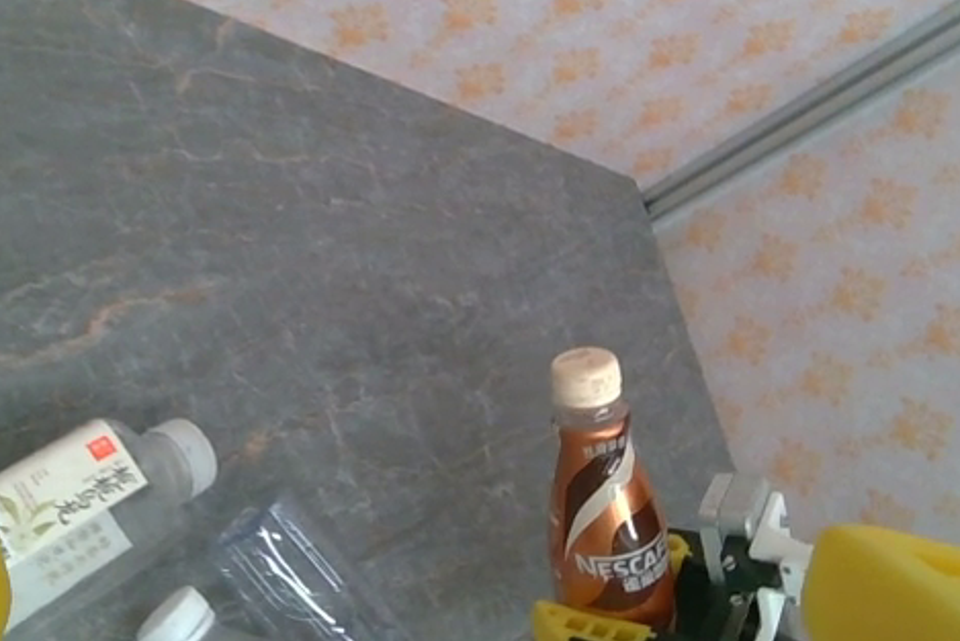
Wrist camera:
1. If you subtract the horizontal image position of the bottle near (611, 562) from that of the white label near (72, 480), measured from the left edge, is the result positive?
no
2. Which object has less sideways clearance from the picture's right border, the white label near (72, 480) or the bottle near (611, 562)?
the bottle
